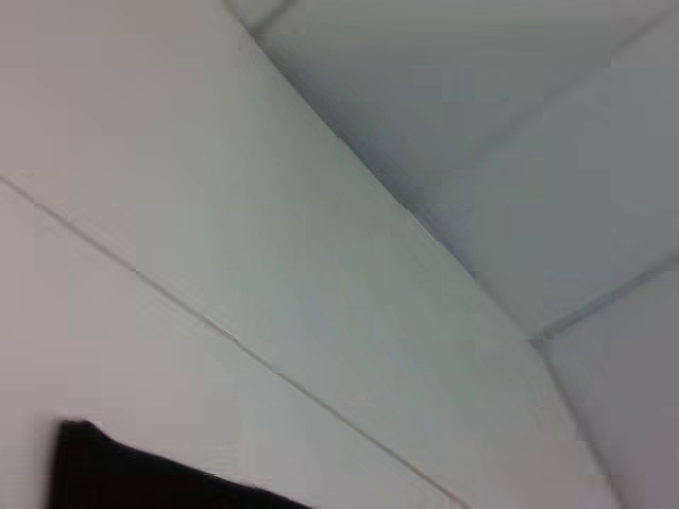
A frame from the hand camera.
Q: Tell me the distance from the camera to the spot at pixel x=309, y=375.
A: 43.0cm
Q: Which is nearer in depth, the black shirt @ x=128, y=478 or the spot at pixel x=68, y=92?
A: the black shirt @ x=128, y=478
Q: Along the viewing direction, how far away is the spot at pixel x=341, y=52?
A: 86.0cm
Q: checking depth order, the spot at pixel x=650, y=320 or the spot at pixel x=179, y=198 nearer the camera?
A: the spot at pixel x=179, y=198
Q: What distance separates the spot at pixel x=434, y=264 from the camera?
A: 96.1cm
